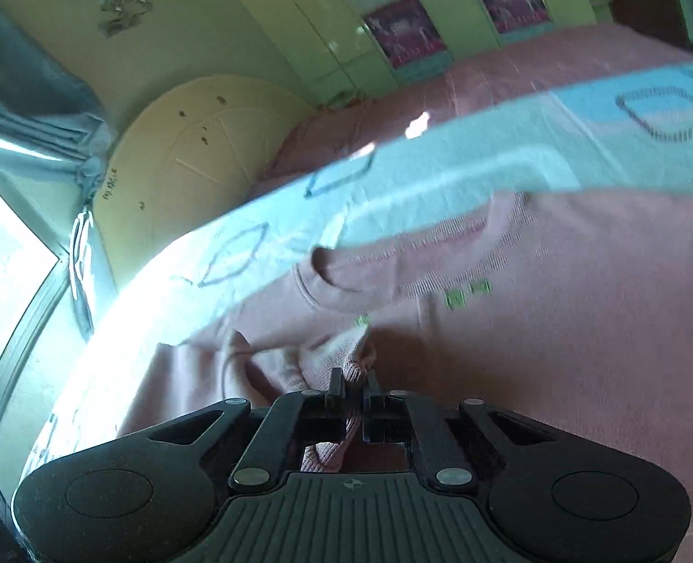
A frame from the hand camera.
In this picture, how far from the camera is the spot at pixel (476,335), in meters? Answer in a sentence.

From the lens, the spot at pixel (476,335) is about 0.184 m away.

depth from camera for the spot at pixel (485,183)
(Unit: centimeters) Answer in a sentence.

Relative to the camera, the spot at pixel (485,183) sits at a depth of 27.4 cm.

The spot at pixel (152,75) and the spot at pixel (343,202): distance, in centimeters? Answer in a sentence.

The vector from the spot at pixel (152,75) to the spot at pixel (343,202) has a length of 135.3 cm.

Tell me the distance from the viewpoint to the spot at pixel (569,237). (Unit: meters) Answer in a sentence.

Looking through the camera, the spot at pixel (569,237) is about 0.185 m away.

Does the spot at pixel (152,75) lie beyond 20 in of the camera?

Yep

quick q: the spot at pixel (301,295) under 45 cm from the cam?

Yep

